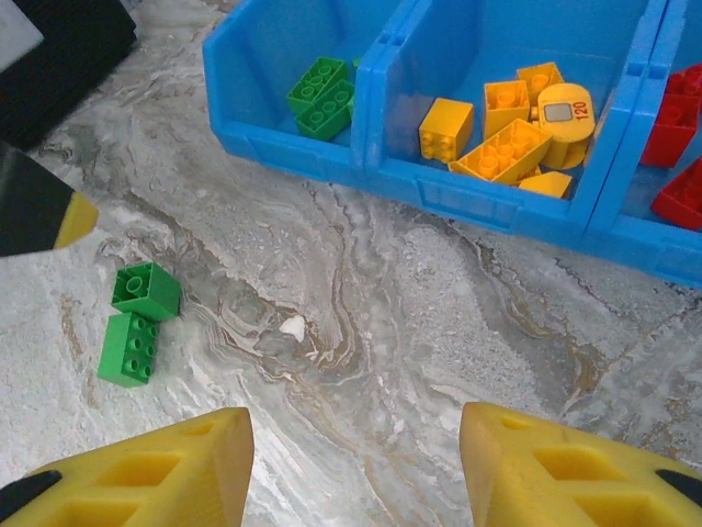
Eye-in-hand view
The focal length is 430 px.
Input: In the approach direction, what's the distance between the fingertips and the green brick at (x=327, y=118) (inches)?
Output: about 14 in
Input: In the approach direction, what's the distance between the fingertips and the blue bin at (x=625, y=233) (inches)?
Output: about 6 in
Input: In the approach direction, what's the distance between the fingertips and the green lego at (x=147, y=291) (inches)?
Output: about 9 in
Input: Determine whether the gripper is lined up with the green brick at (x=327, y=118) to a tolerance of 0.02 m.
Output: no
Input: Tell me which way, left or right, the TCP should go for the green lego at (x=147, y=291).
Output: left
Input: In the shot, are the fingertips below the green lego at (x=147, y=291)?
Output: yes
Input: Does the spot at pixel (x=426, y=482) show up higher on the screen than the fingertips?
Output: no
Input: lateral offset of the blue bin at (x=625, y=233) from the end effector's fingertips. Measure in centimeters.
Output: right by 16 cm
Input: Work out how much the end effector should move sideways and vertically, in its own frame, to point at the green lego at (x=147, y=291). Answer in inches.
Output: left by 6 in; down by 3 in
